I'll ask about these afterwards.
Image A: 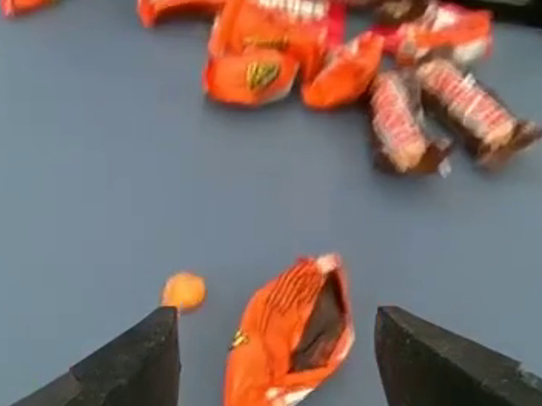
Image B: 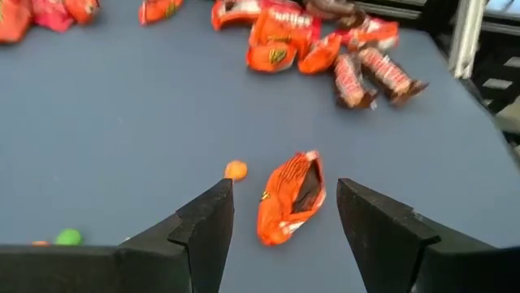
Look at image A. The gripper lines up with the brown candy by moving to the right.
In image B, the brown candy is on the right.
